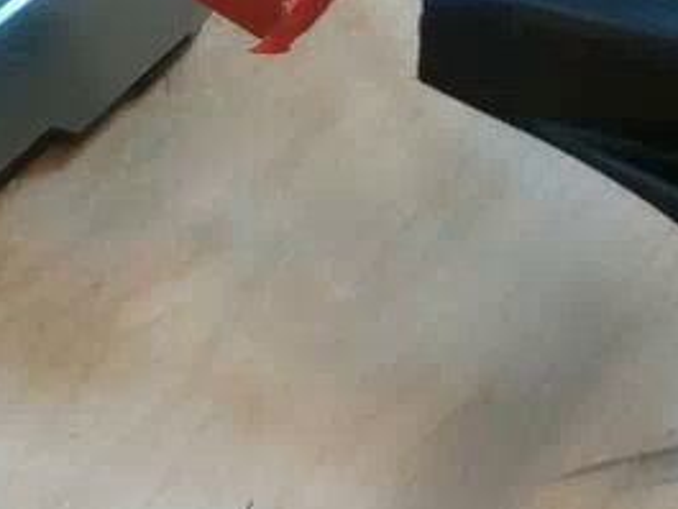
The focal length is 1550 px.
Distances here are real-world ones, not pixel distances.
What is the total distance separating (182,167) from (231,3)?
0.18 m

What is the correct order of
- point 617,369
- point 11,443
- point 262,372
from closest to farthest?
1. point 11,443
2. point 262,372
3. point 617,369

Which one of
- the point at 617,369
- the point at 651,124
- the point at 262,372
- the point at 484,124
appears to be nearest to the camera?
the point at 651,124

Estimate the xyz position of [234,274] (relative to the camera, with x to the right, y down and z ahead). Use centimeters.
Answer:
(-2.9, 0.6, 42.6)

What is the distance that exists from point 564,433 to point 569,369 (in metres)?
0.02

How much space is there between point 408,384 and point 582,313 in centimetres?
6.1

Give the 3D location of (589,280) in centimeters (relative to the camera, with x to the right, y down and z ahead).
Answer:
(7.1, 0.7, 45.3)

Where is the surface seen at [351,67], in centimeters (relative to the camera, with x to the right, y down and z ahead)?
(0.4, -5.9, 49.1)

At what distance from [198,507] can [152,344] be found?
4.9 centimetres

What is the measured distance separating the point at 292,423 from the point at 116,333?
0.05 m

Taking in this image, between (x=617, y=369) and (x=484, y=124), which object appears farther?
(x=484, y=124)

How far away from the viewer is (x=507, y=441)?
0.41 m

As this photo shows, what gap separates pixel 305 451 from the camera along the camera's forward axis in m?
0.40

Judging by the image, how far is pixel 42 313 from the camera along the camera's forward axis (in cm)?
40.4

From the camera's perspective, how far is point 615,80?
249mm

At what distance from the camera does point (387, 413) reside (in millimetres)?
408

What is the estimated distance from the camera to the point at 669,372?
0.44m

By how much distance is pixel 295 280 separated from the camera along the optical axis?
0.43 m

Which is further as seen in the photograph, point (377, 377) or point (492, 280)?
point (492, 280)

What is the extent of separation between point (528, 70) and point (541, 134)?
1.4 centimetres

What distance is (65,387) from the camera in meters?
0.39

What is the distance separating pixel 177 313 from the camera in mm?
414

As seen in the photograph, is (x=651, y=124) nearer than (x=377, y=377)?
Yes
